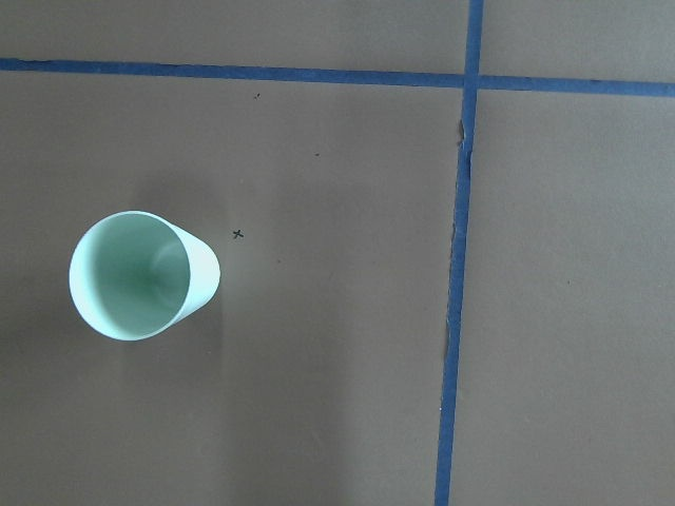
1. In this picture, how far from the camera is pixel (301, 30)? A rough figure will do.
Approx. 368mm.
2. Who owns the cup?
I can't tell who owns it from the photo.
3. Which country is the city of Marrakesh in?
Morocco
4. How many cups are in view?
There is one cup in view.
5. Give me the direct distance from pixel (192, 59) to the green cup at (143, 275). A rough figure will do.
Approx. 169mm.
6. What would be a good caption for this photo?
A pale green cup stands on a brownish-grey surface marked with blue lines.
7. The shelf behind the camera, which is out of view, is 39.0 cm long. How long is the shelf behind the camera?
39.0 cm
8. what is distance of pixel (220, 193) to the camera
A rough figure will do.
Approx. 370mm.
